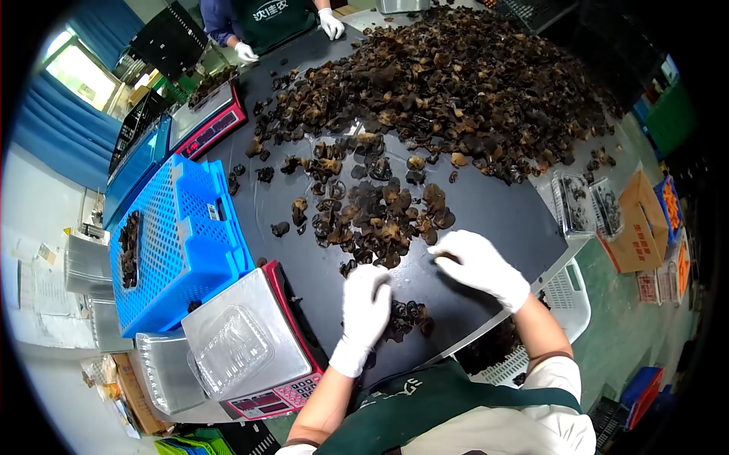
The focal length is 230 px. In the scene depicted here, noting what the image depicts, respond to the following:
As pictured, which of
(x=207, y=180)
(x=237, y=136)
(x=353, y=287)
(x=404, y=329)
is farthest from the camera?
(x=237, y=136)

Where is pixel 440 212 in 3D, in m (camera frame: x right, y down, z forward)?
(0.176, -0.038, 0.461)

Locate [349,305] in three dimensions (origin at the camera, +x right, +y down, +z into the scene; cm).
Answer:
(-1.0, 12.1, 36.3)

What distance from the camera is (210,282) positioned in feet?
1.51

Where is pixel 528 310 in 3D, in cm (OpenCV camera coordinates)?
(24.4, 11.3, 24.9)

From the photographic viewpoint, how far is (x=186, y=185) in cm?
45.9

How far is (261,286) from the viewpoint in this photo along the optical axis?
1.302 ft

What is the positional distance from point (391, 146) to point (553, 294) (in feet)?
3.06

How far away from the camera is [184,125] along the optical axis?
591 millimetres

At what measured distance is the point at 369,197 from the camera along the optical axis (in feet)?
1.51

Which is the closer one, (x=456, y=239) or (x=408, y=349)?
(x=456, y=239)

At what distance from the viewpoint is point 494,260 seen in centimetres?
29.8

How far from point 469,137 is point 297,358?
572 millimetres

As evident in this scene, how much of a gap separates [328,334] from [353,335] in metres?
0.14

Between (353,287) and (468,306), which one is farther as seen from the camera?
(468,306)

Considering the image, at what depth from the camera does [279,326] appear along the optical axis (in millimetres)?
378

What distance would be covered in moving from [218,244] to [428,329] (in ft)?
1.62

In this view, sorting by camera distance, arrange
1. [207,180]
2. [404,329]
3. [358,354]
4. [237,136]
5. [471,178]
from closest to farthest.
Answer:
1. [358,354]
2. [404,329]
3. [471,178]
4. [207,180]
5. [237,136]

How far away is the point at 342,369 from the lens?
0.31m

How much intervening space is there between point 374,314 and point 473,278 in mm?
157

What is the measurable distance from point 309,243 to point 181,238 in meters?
0.29

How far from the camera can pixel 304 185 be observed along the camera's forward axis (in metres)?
0.55

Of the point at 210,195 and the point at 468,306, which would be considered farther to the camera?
the point at 210,195
